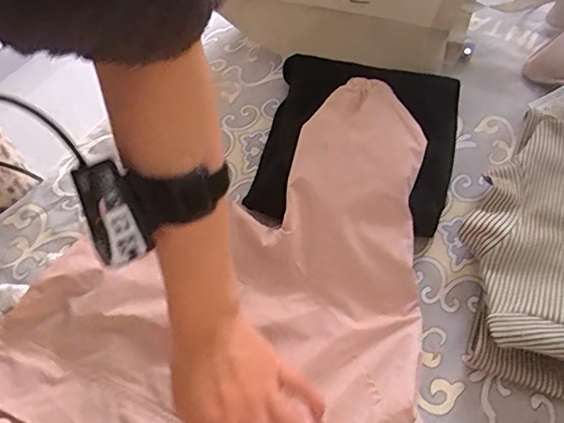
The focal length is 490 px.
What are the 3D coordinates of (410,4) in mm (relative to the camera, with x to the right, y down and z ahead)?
(171, -276, 632)

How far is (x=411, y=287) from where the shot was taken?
0.476 m

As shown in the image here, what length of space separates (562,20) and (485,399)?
55.6 cm

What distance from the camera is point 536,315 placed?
414 mm

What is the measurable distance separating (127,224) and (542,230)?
0.396 metres

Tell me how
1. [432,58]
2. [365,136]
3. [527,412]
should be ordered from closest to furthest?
1. [527,412]
2. [365,136]
3. [432,58]

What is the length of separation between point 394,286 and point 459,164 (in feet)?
0.660

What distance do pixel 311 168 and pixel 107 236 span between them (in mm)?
239

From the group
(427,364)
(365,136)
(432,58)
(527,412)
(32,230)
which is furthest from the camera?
(432,58)

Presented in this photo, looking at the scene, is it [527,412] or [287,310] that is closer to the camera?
[527,412]

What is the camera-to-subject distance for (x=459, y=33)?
680 mm

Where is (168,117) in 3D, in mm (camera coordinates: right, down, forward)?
(-76, -64, 344)

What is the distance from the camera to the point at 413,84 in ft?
2.022

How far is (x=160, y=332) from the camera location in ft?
1.587

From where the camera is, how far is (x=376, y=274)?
48.0cm

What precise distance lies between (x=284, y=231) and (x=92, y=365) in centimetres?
21.1

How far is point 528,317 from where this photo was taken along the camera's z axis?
1.361 feet

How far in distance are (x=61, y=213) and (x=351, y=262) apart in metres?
0.350

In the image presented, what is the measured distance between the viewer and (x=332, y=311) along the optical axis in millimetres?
481

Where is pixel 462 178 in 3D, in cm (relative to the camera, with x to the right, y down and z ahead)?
(21.7, -4.0, 57.3)

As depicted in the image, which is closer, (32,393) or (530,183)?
(32,393)

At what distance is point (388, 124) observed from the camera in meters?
0.531
